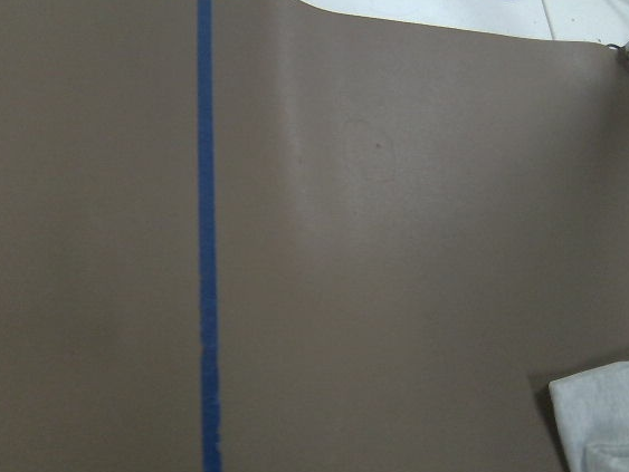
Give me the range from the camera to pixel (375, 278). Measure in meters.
0.335
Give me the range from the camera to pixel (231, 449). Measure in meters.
0.279
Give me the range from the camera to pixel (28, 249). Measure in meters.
0.291
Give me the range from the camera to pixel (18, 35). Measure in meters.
0.336
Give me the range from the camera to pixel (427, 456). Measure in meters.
0.302
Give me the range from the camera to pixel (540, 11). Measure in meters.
0.625
